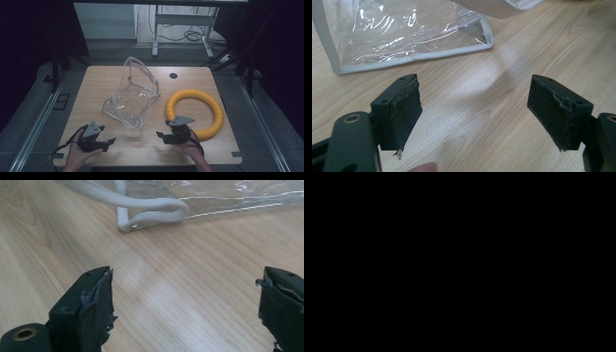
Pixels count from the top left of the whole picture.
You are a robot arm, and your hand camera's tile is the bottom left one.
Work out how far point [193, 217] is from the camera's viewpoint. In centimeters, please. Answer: Approximately 23.5 centimeters.
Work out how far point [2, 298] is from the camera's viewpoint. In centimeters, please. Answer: Approximately 20.1 centimeters.
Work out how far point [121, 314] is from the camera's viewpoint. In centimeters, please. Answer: Approximately 18.2 centimeters.
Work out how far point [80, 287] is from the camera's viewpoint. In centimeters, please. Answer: Approximately 8.3 centimeters.
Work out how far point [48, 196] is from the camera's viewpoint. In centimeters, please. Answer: Approximately 28.0 centimeters.
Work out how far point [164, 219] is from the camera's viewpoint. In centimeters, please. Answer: Approximately 22.3 centimeters.
